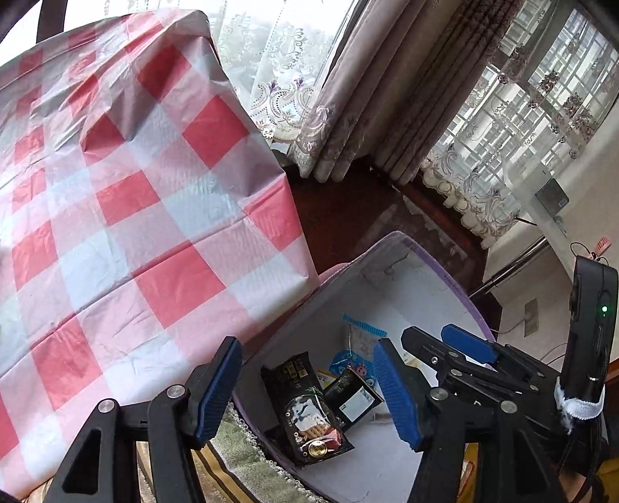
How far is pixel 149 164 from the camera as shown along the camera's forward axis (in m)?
0.220

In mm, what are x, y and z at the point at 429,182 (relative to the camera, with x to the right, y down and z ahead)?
(804, -480, 1552)

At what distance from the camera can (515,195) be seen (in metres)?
0.491

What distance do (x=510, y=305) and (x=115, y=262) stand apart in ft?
5.612

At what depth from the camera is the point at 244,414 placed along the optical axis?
0.156 metres

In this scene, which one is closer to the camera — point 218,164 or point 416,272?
point 218,164

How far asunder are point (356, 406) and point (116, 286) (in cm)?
27.0

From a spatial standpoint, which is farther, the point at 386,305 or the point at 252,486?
the point at 386,305

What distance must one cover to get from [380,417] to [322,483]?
121 millimetres

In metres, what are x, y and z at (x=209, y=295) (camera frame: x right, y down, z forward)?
(-0.073, 0.031, 0.175)

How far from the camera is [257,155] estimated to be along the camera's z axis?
0.227 m

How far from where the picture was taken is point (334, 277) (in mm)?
265

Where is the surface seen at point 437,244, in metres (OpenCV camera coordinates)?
(0.873, -0.064, 1.606)

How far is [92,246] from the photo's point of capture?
15.7cm

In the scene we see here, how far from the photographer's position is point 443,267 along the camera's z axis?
4.906 feet

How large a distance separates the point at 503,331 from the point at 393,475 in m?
1.305

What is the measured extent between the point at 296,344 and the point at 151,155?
283mm

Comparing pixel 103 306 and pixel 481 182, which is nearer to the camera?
pixel 103 306

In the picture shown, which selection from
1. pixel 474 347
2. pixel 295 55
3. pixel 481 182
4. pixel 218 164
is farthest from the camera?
pixel 481 182

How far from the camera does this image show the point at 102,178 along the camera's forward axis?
0.642 ft

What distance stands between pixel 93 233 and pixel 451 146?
1.716 m

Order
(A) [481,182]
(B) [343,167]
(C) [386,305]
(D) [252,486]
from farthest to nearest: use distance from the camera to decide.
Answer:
(A) [481,182] > (B) [343,167] > (C) [386,305] > (D) [252,486]

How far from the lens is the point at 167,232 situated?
191 millimetres
